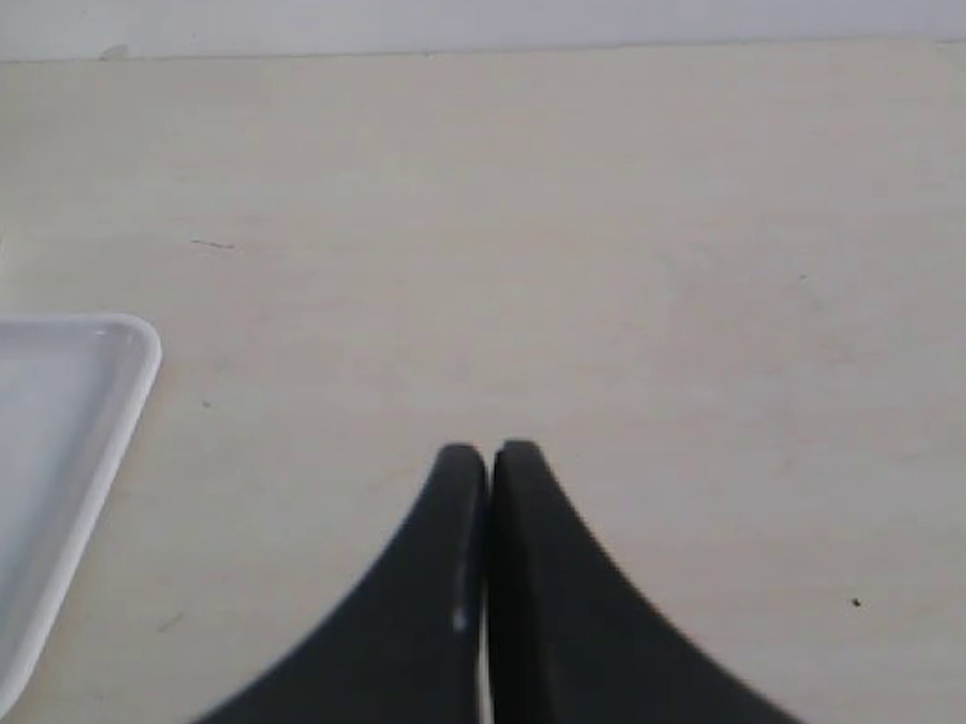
Q: To group a napkin with the white glossy rectangular tray at (21, 405), which side of the photo, left or right, should it be placed on?
A: left
Q: If a pan meant to centre the white glossy rectangular tray at (21, 405) went the right way but far too far, which edge of the view would the white glossy rectangular tray at (21, 405) drift toward, right or left?
A: right
